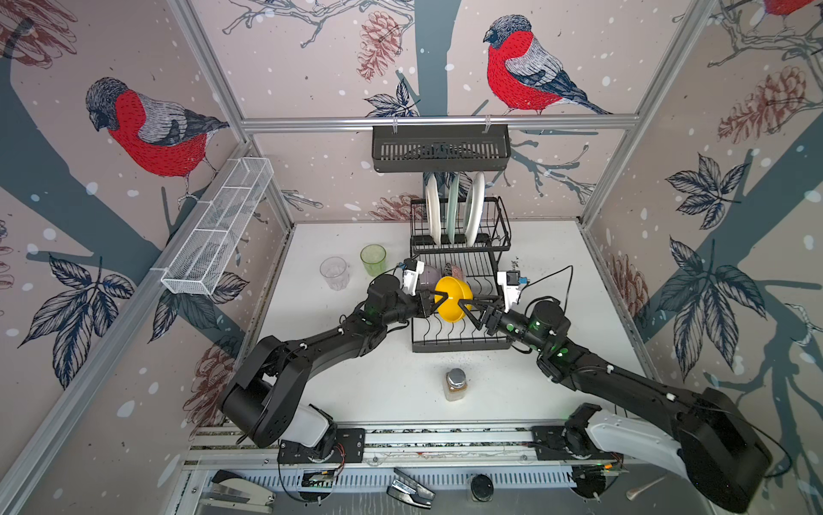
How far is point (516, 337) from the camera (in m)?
0.68
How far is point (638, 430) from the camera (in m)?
0.55
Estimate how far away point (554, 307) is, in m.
0.62
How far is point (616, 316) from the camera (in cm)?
97.4
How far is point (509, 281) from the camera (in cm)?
69.0
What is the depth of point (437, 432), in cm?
77.6
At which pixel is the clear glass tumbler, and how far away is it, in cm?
(334, 269), 104.9 cm
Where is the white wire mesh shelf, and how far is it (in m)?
(233, 198), 0.869 m
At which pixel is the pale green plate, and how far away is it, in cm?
(453, 199), 77.7 cm
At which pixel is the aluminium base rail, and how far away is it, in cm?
(477, 443), 76.1 cm
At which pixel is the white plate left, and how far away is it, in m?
(431, 192), 0.787 m
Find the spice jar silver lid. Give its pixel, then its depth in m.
(456, 386), 0.734 m
